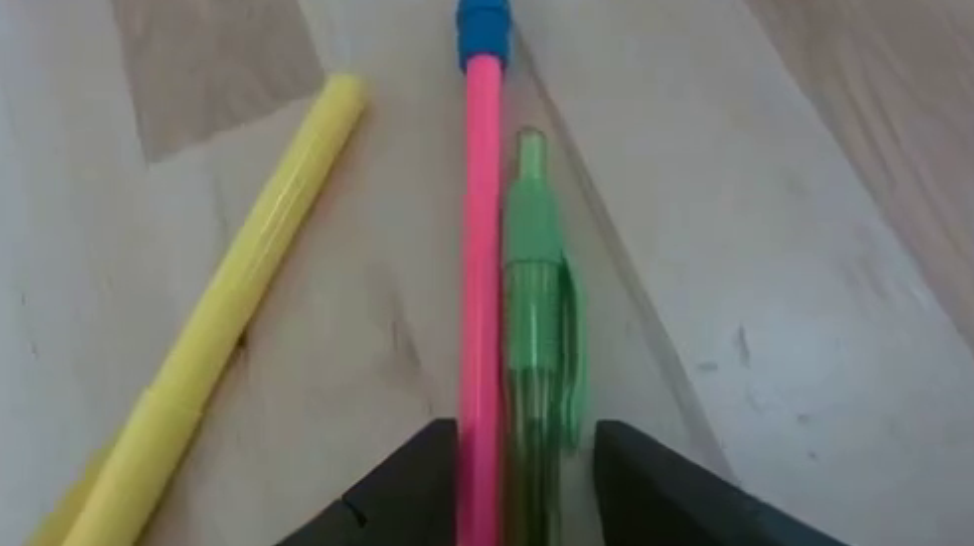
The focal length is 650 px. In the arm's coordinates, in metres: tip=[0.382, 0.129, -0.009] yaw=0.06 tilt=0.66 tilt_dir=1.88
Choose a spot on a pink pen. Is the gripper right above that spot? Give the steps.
Pink pen: pixel (478, 310)
Where the gripper would land: (530, 441)
Gap right in the picture: about -0.009 m
Gap up in the picture: about 0.025 m
Picture right, in the arm's axes = (cos(yaw), sin(yaw)) = (cos(0.06), sin(0.06)) = (0.998, 0.060)
Picture up, in the arm's axes = (-sin(yaw), cos(yaw)) = (-0.060, 0.998)
Move = gap right * picture right + gap up * picture up = -0.009 * (0.998, 0.060) + 0.025 * (-0.060, 0.998) = (-0.010, 0.024) m
Target = tip + move = (0.382, 0.129) + (-0.010, 0.024) = (0.372, 0.153) m
Length of the move = sqrt((-0.010)^2 + 0.024^2) = 0.026 m
Lined up (within 0.02 m)? 0.026 >= 0.02, so no
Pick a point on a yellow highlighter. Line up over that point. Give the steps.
Yellow highlighter: pixel (209, 348)
Where the gripper would land: (530, 441)
Gap right in the picture: about -0.062 m
Gap up in the picture: about 0.020 m
Picture right, in the arm's axes = (cos(yaw), sin(yaw)) = (cos(0.06), sin(0.06)) = (0.998, 0.060)
Picture up, in the arm's axes = (-sin(yaw), cos(yaw)) = (-0.060, 0.998)
Move = gap right * picture right + gap up * picture up = -0.062 * (0.998, 0.060) + 0.020 * (-0.060, 0.998) = (-0.063, 0.016) m
Target = tip + move = (0.382, 0.129) + (-0.063, 0.016) = (0.319, 0.145) m
Length of the move = sqrt((-0.063)^2 + 0.016^2) = 0.065 m
Lined up before moving (within 0.02 m)? 0.065 >= 0.02, so no
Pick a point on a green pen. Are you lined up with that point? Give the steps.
Green pen: pixel (535, 348)
Where the gripper would land: (530, 441)
Gap right in the picture: about 0.002 m
Gap up in the picture: about 0.016 m
Picture right, in the arm's axes = (cos(yaw), sin(yaw)) = (cos(0.06), sin(0.06)) = (0.998, 0.060)
Picture up, in the arm's axes = (-sin(yaw), cos(yaw)) = (-0.060, 0.998)
Move = gap right * picture right + gap up * picture up = 0.002 * (0.998, 0.060) + 0.016 * (-0.060, 0.998) = (0.001, 0.016) m
Target = tip + move = (0.382, 0.129) + (0.001, 0.016) = (0.383, 0.145) m
Length of the move = sqrt(0.001^2 + 0.016^2) = 0.016 m
Lined up (within 0.02 m)? 0.016 < 0.02, so yes
